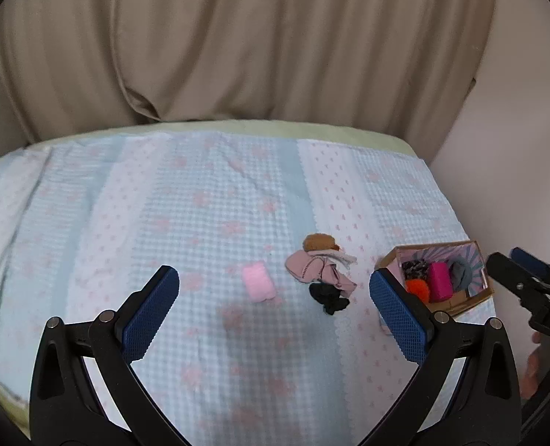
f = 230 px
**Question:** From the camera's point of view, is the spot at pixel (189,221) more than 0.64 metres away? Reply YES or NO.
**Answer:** NO

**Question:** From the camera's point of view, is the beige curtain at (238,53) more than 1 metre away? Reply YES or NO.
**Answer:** NO

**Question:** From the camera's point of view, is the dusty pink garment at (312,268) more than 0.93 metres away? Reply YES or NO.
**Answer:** NO

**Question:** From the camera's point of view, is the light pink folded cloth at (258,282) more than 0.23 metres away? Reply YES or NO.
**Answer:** YES

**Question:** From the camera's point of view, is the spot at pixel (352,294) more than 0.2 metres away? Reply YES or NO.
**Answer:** YES

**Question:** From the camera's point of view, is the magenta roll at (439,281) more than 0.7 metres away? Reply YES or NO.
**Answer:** NO

